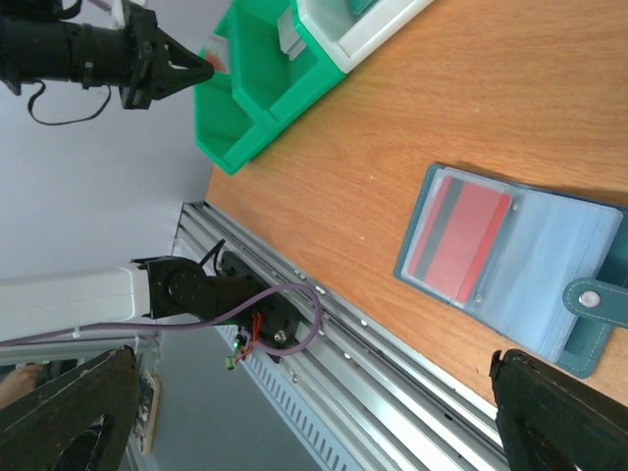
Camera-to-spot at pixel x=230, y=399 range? 54.0cm
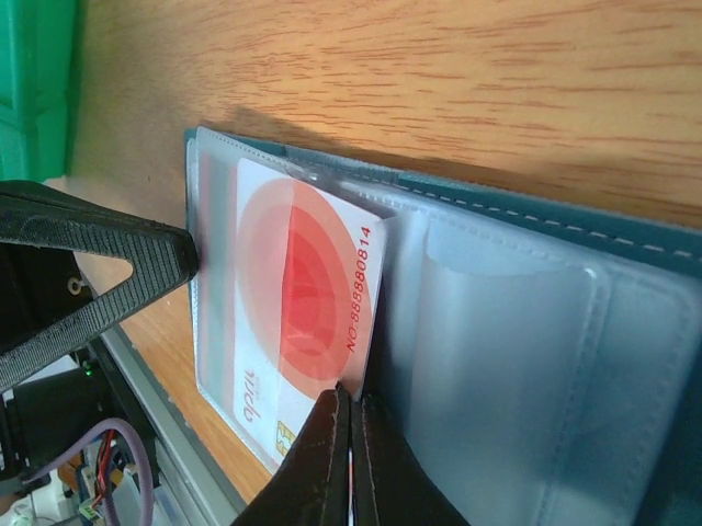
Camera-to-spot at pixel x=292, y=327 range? 10.2cm
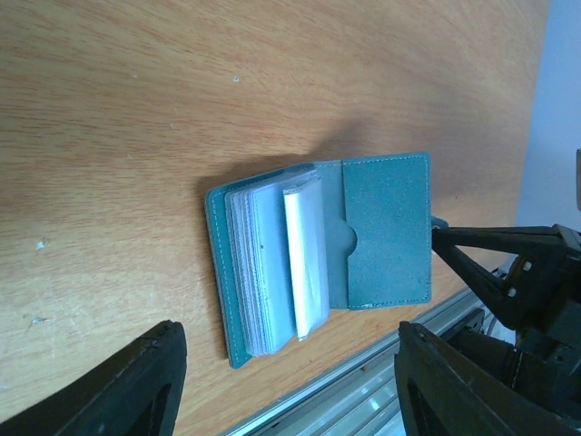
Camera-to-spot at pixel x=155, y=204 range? 15.9cm
